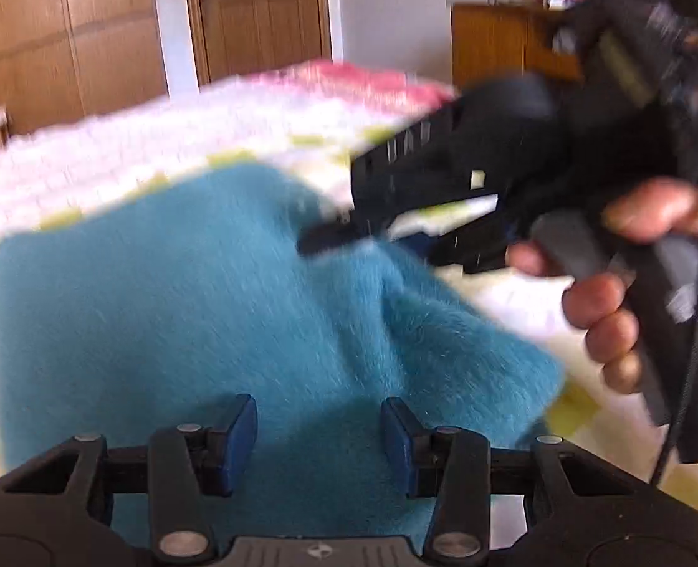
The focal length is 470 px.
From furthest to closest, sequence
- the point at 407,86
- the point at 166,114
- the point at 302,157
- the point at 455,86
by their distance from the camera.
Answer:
the point at 455,86, the point at 407,86, the point at 166,114, the point at 302,157

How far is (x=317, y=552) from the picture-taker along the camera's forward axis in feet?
0.188

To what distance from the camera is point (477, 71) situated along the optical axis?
1.407 m

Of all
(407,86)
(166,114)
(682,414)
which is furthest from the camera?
(407,86)

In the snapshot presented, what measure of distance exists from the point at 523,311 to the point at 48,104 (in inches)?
87.74

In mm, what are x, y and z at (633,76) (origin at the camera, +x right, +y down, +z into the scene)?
(93, -67, 120)

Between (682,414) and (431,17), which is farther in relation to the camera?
(431,17)

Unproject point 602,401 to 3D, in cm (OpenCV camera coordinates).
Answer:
(14.0, 6.3, 22.2)

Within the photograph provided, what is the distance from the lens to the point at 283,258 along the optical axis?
0.211 meters

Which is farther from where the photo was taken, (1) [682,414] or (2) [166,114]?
(2) [166,114]

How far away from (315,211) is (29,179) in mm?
649

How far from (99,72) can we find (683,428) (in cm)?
233.4

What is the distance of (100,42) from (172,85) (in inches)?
29.72

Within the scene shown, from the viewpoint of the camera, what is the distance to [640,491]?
0.067 meters

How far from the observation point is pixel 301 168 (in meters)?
0.492

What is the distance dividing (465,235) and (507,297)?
102 mm

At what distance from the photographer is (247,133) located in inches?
25.36

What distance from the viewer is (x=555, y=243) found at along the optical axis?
16.9cm

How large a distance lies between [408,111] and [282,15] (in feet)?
7.767

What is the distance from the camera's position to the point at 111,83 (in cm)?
184.8

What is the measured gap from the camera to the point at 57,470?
75 mm

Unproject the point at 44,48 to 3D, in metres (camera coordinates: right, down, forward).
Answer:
(-1.351, -1.088, 1.574)
